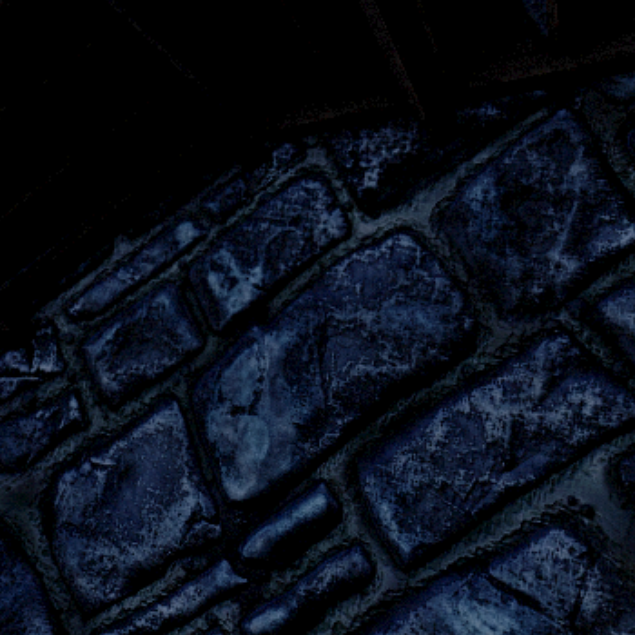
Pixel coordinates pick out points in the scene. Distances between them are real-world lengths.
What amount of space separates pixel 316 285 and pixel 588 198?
102 cm

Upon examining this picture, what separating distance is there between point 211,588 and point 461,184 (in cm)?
170

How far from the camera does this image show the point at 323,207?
89.7 inches

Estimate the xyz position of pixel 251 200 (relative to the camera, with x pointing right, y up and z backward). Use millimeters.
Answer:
(-273, 498, -2417)

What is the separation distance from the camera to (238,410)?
226cm

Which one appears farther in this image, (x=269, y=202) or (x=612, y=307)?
(x=269, y=202)

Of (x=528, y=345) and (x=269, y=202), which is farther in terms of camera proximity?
(x=269, y=202)

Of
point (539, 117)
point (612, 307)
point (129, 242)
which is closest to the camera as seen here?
point (612, 307)

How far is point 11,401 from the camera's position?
8.88 feet

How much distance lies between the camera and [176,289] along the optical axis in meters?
2.48

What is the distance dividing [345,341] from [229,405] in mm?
519

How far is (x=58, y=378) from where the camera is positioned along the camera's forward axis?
8.62ft

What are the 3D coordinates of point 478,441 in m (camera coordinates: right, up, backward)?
(0.52, -0.40, -1.90)

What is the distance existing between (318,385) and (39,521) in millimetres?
1315

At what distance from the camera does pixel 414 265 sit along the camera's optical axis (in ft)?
6.85

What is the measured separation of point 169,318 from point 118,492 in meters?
0.70

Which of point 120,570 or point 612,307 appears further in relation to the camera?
point 120,570

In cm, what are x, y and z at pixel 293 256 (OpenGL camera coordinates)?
(-9, 25, -229)

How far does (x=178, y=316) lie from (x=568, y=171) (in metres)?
1.61

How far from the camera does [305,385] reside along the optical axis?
85.3 inches

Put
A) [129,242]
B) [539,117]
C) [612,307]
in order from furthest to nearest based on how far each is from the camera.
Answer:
[129,242]
[539,117]
[612,307]

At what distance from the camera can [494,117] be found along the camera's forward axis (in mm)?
2068

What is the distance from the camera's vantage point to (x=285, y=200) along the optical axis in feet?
7.72
